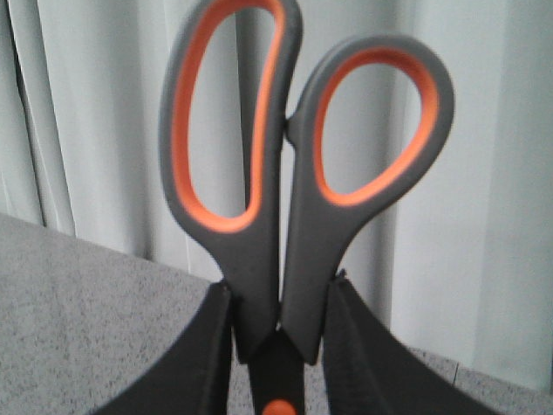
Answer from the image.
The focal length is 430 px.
(1) What distance is there between the point at x=301, y=308 and the point at x=460, y=270?
A) 0.505 meters
B) 0.274 meters
C) 0.149 meters
D) 0.081 meters
Solution: B) 0.274 meters
(2) how far away is the point at x=460, y=270 from the camera in this shot
A) 0.350 meters
B) 1.094 meters
C) 0.619 meters
Solution: A) 0.350 meters
(3) Pick the farther one: the point at x=255, y=268 or the point at x=153, y=339.
A) the point at x=153, y=339
B) the point at x=255, y=268
Solution: A) the point at x=153, y=339
(4) How much distance separates the camera from the point at x=301, y=308?
A) 0.072 meters
B) 0.117 meters
Solution: B) 0.117 meters
(5) Estimate the distance from the camera to the point at x=81, y=268.
A) 0.164 meters
B) 0.502 meters
C) 0.287 meters
D) 0.093 meters
Solution: B) 0.502 meters
(6) Which of the point at x=472, y=296 and the point at x=93, y=104 is at the front, depth-wise?
A) the point at x=472, y=296
B) the point at x=93, y=104
Solution: A) the point at x=472, y=296
(7) What's the spatial distance between the point at x=93, y=104 and the point at x=81, y=268?
A) 0.100 meters
B) 0.028 meters
C) 0.189 meters
D) 0.052 meters
Solution: C) 0.189 meters
